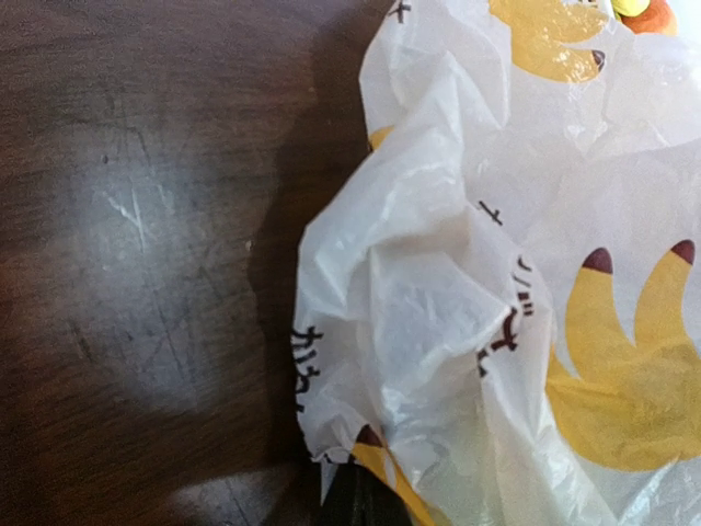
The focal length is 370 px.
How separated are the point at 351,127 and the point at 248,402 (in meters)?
0.08

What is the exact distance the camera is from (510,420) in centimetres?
6.0

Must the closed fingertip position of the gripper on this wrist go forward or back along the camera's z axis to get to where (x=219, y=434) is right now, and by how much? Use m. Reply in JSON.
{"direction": "back", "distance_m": 0.020}

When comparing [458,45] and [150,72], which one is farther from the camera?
[458,45]

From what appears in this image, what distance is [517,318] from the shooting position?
0.215 feet

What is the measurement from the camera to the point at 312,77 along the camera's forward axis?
0.10m

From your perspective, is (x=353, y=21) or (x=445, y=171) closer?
(x=445, y=171)

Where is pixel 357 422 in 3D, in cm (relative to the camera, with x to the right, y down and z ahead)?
(0.0, 3.2, 7.5)

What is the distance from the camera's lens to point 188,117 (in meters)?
0.07

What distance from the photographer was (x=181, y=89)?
6.8 cm

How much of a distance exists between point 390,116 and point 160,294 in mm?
71

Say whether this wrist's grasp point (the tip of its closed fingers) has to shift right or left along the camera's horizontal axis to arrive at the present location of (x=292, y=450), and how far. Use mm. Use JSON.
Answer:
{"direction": "left", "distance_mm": 18}

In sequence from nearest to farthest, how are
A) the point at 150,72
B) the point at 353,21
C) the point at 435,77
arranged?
the point at 150,72
the point at 435,77
the point at 353,21

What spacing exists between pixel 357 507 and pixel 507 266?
0.189 feet

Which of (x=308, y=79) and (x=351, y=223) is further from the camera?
(x=308, y=79)

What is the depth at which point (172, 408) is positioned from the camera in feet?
0.21

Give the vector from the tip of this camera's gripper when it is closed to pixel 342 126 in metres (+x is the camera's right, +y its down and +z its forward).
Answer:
(-0.006, -0.098, 0.013)

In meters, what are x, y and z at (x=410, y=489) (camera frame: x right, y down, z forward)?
(0.010, 0.044, 0.067)

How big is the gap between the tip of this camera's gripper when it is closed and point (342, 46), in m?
0.13

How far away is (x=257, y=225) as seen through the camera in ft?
0.27

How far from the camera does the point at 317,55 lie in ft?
0.32

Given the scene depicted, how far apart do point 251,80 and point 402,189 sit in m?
0.05

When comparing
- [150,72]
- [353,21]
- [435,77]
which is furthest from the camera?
[353,21]

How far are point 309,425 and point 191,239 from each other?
5.1 centimetres

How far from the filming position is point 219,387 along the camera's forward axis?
0.242 feet

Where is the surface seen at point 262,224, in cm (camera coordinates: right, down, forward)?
(-2.3, -1.2, 8.5)

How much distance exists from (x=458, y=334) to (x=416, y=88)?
0.209 ft
